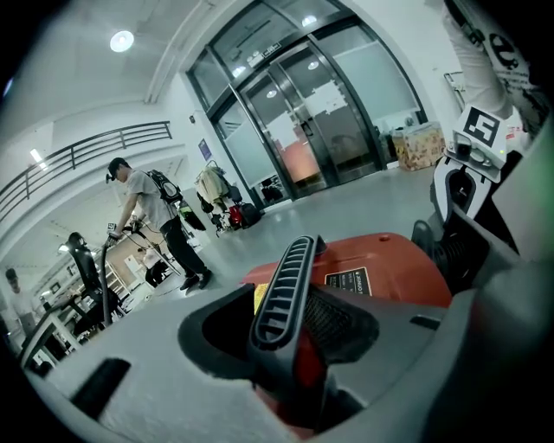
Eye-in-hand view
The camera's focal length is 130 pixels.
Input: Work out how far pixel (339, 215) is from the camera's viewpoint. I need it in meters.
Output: Maybe 1.161 m.
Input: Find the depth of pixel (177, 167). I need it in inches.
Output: It's roughly 134.8 in from the lens.
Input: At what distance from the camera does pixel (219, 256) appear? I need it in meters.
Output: 1.782 m from the camera.
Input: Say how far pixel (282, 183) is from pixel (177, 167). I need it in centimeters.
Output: Around 355.6 cm, point to point.
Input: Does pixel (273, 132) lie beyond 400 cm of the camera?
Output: No.
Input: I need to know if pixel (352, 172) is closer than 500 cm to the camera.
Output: Yes.
